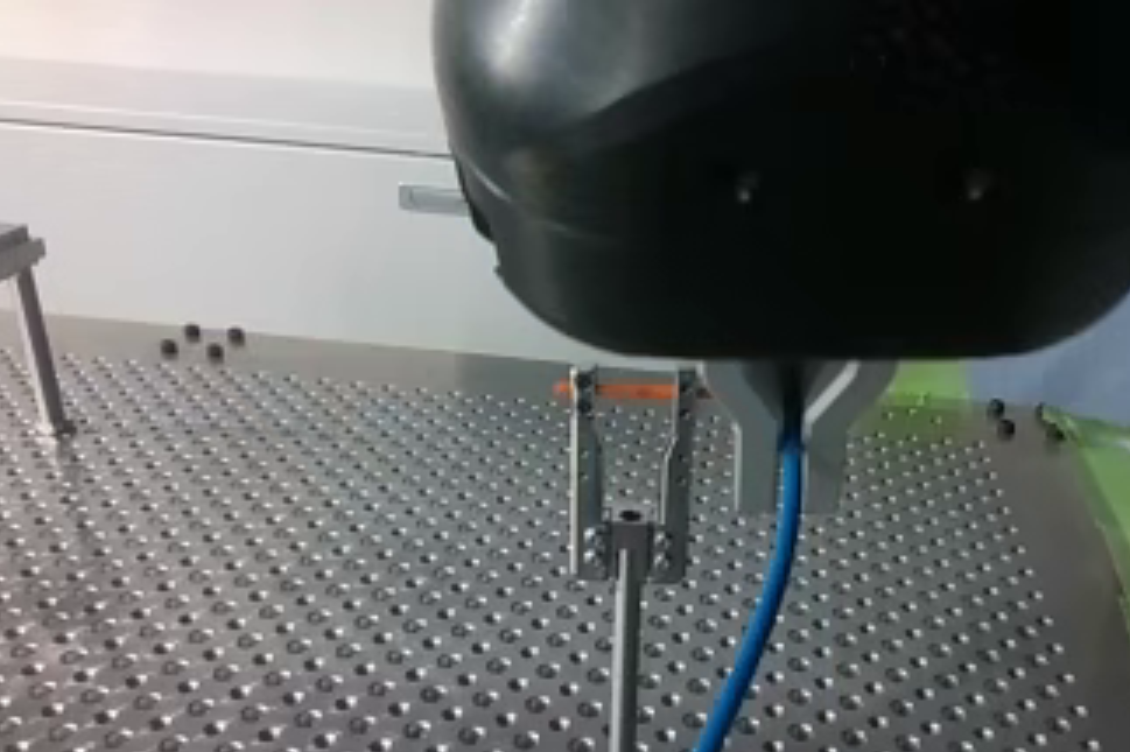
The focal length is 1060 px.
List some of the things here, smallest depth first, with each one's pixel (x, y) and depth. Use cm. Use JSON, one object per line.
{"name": "metal post stand", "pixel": [26, 292], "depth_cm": 53.7}
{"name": "green tape", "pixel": [914, 382], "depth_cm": 71.3}

